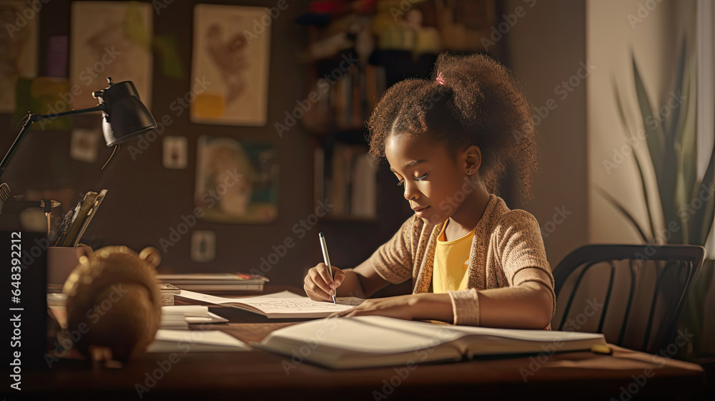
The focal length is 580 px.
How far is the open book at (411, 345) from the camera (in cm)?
61.6
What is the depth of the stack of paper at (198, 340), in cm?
66.3
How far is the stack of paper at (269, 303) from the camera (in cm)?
106.6
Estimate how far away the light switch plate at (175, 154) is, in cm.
275.6
